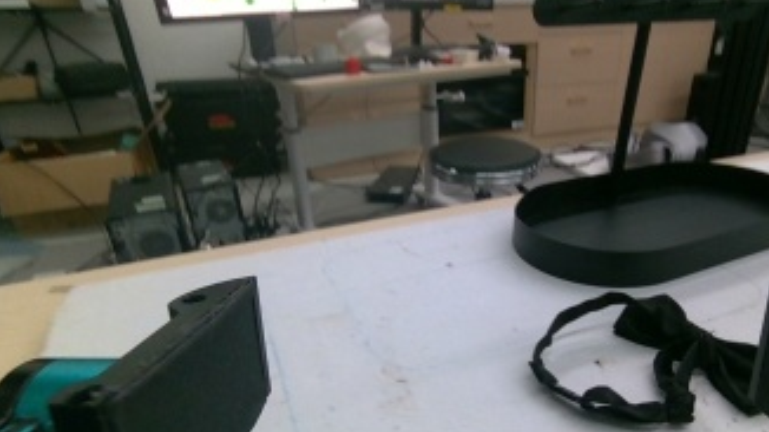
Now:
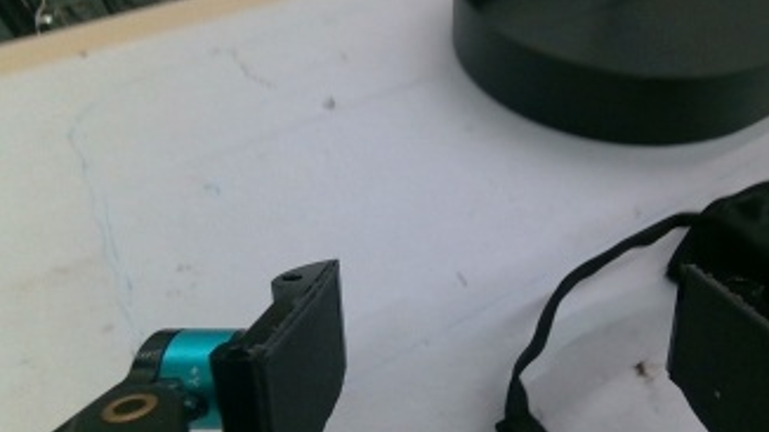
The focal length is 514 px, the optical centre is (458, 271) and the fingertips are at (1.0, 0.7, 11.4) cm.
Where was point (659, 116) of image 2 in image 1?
[615, 270]
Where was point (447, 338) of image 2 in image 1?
[507, 346]
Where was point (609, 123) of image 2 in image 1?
[593, 275]
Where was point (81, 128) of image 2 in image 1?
[328, 267]
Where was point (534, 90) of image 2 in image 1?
[554, 260]
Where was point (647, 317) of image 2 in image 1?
[603, 346]
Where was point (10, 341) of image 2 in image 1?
[310, 337]
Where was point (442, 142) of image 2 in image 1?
[506, 282]
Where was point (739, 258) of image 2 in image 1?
[644, 319]
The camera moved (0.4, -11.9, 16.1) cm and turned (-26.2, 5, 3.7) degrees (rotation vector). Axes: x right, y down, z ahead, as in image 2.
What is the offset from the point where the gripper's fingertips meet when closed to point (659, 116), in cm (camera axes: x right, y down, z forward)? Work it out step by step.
In image 1: (615, 270)
Lens distortion: small
Without the rotation = (615, 270) rotated by (26.2, -5, -3.7) degrees = (573, 10)
Disparity in y = 10 - 116 = -106 px
Pixels from centre = 10 - 271 = -261 px
Depth = (focal length × move down - pixels from centre × move ahead) / disparity = (514 × (-11.9) - (-261) × 16.1) / (-106) = (-6116.6 - (-4202.1)) / (-106) = -1914.5 / (-106) = 18.1 cm
Right of the camera = (x - centre x) × depth / focal length = (659 - 458) × 18.1 / 514 = 7.1 cm
Down from the camera = (y - centre y) × depth / focal length = (116 - 271) × 18.1 / 514 = -5.5 cm
Offset = (right, down, depth) - fingertips = (7.1, -5.5, 18.1) - (1.0, 0.7, 11.4) = (6.1, -6.2, 6.7) cm
Would the fingertips close on that exact spot? no
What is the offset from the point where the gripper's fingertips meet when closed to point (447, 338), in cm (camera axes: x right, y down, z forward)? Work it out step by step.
In image 1: (507, 346)
Lens distortion: small
Without the rotation = (507, 346) rotated by (26.2, -5, -3.7) degrees = (459, 103)
Disparity in y = 103 - 338 = -235 px
Pixels from centre = 103 - 271 = -168 px
Depth = (focal length × move down - pixels from centre × move ahead) / disparity = (514 × (-11.9) - (-168) × 16.1) / (-235) = (-6116.6 - (-2704.8)) / (-235) = -3411.8 / (-235) = 14.5 cm
Right of the camera = (x - centre x) × depth / focal length = (447 - 458) × 14.5 / 514 = -0.3 cm
Down from the camera = (y - centre y) × depth / focal length = (338 - 271) × 14.5 / 514 = 1.9 cm
Offset = (right, down, depth) - fingertips = (-0.3, 1.9, 14.5) - (1.0, 0.7, 11.4) = (-1.3, 1.2, 3.1) cm
Would the fingertips close on that exact spot? no
